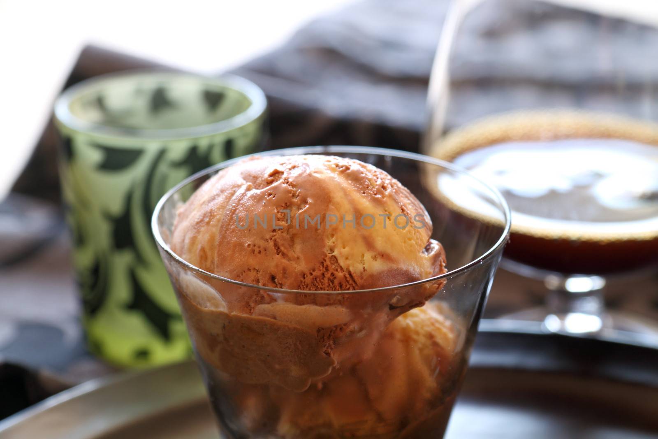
<question>Width across the green patterned glass at (130, 185), please. [inches] Answer in a sentence.</question>
<answer>The span of the green patterned glass at (130, 185) from edge to edge is 2.4 inches.</answer>
<question>How wide does the hand have to open to take the scoop of caramel ice cream at (300, 256) in inches? Answer in a sentence.</question>
<answer>A grasp on the scoop of caramel ice cream at (300, 256) requires a jaw opening of about 2.3 inches.</answer>
<question>The glass rim at (330, 151) or the green patterned glass at (130, 185), farther from camera? Answer in a sentence.</question>
<answer>Seen from the camera, of the glass rim at (330, 151) and the green patterned glass at (130, 185) the further one is the green patterned glass.</answer>
